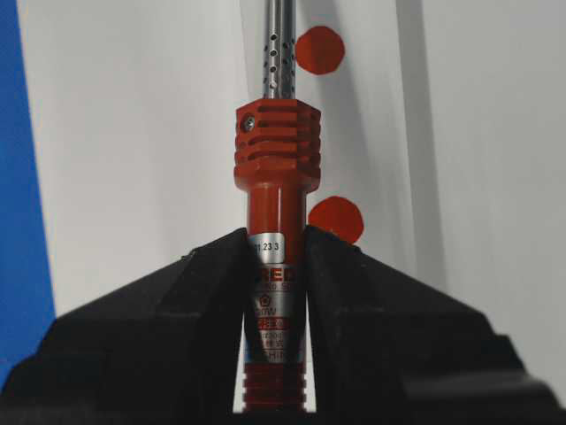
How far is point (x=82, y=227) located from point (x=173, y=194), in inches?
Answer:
The distance from point (x=82, y=227) to point (x=173, y=194) is 1.6 inches.
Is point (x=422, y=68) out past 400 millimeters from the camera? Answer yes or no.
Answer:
no
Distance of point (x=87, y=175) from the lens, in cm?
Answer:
The camera sees point (x=87, y=175) at a depth of 23.4 centimeters.
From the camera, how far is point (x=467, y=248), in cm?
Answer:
Point (x=467, y=248) has a depth from the camera of 22.5 centimeters.
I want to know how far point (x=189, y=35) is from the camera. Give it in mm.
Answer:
Along the camera's viewing axis, point (x=189, y=35) is 230 millimeters out.
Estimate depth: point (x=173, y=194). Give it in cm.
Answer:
Point (x=173, y=194) sits 23.2 centimeters from the camera.
